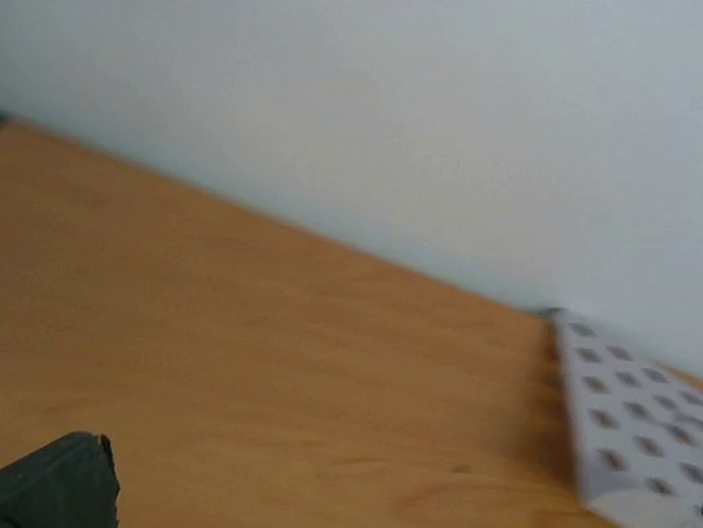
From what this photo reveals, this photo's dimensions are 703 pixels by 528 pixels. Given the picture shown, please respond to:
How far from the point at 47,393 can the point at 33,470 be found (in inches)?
11.22

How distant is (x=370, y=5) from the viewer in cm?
38.7

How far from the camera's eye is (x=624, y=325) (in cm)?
58.9

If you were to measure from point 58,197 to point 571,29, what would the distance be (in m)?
0.346

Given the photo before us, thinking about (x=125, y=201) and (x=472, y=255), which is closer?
(x=125, y=201)

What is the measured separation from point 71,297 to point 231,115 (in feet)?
0.540

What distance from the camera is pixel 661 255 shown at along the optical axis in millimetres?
523

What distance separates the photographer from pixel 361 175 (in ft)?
1.581

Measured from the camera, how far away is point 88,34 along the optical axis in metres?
0.418

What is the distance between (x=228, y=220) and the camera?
47.0cm

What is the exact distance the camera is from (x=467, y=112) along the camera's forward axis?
43.5 centimetres

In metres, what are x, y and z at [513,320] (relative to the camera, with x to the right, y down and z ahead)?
(0.140, 0.049, 0.541)

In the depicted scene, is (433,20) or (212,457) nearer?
(212,457)

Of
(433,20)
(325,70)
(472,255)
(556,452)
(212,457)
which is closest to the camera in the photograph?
(212,457)

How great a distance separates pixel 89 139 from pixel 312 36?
189 mm

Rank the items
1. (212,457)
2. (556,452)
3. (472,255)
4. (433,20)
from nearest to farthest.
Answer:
(212,457)
(433,20)
(556,452)
(472,255)

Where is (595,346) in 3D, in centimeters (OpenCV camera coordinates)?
(21.8, 7.3, 55.2)

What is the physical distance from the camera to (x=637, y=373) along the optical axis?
0.556 metres

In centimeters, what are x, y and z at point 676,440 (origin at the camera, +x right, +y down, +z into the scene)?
(26.0, 14.1, 49.0)

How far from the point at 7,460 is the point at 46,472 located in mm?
268

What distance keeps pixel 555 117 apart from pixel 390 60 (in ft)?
0.405

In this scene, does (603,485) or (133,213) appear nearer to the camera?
(603,485)

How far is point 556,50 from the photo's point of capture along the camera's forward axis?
397 millimetres
